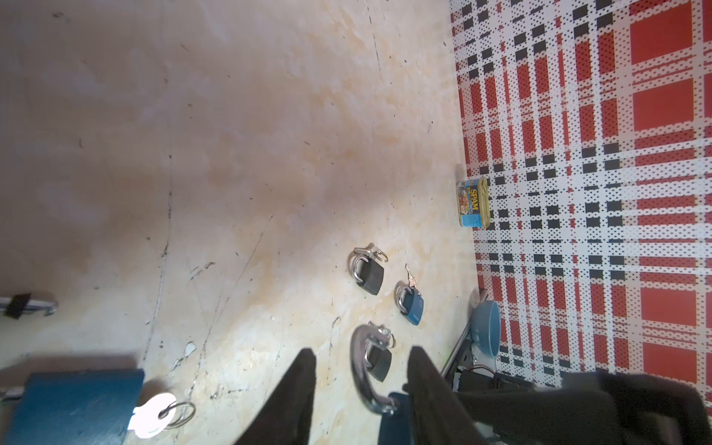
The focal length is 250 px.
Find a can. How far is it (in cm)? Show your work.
Pixel: (473, 198)
Opposite edges: (471, 179), (475, 226)
Apparent span = sqrt((475 - 471)^2 + (226 - 179)^2) = 47 px
Actual span ≈ 9.5 cm
Depth = focal length * actual span / apparent span = 250 * 9.5 / 47 = 50.5 cm
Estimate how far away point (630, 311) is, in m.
0.536
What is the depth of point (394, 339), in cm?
32.2
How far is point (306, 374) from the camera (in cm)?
8.1
